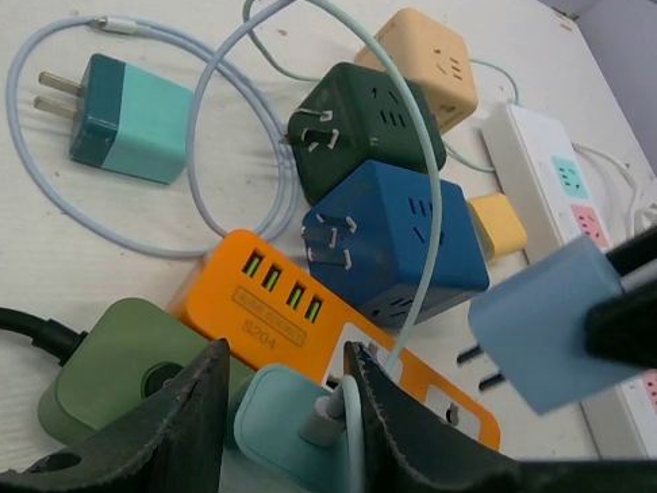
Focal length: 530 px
The camera sees the spot at (640, 372) at a depth of 15 cm.
The camera sees the spot at (525, 316) at a depth of 16 cm.
The camera sees the spot at (133, 60) at a depth of 25 cm.
The camera sees the spot at (630, 47) at a depth of 73 cm.
The camera sees the spot at (407, 345) at a depth of 28 cm.
The camera sees the spot at (284, 251) at a depth of 26 cm.
The spot at (154, 97) and the spot at (133, 60) are 5 cm apart.
The spot at (154, 97) sits 22 cm from the camera.
